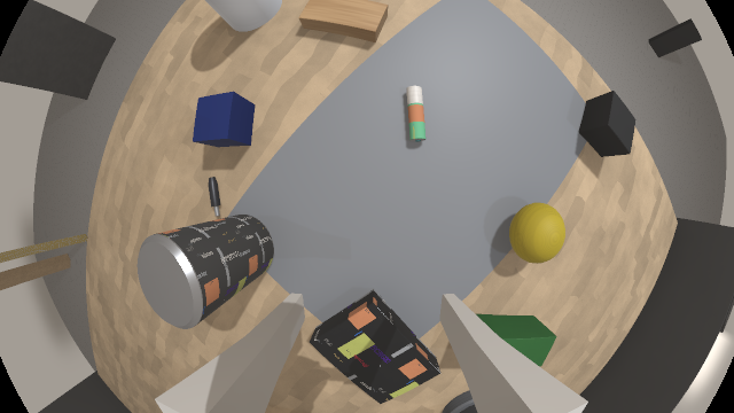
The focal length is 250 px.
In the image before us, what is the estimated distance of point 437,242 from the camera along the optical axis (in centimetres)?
22.5

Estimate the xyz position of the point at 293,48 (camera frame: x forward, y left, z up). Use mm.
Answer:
(215, 78, 166)

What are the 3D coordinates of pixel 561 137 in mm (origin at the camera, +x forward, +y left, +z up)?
(208, -217, 78)

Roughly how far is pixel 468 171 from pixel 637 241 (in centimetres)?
33.0

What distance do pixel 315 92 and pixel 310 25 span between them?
0.260 ft

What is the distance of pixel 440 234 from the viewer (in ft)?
0.735

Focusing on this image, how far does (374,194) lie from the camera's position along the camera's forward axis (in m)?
0.224

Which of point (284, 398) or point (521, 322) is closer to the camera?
point (521, 322)

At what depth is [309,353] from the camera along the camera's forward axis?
0.243m

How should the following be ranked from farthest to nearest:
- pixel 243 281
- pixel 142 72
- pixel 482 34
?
pixel 142 72 > pixel 482 34 > pixel 243 281

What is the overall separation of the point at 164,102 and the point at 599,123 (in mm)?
521

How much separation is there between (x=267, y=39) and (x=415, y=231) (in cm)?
26.0

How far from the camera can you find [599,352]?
0.747ft

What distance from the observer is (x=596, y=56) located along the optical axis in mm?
822

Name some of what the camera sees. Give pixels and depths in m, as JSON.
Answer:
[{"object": "plug", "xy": [215, 195], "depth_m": 0.222}, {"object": "box", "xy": [375, 349], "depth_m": 0.205}, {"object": "can", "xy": [202, 266], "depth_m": 0.123}, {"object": "ball", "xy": [537, 233], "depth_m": 0.169}, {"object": "block", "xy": [522, 334], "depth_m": 0.185}, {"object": "battery", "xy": [415, 114], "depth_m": 0.202}]

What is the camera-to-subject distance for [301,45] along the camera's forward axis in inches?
8.45

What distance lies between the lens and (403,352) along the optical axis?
0.668ft
